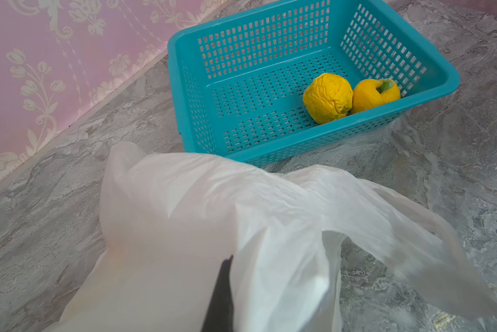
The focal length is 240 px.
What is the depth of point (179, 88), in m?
0.35
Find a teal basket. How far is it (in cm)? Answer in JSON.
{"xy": [247, 62], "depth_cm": 47.6}
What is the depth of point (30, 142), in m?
0.46
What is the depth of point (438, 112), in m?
0.39
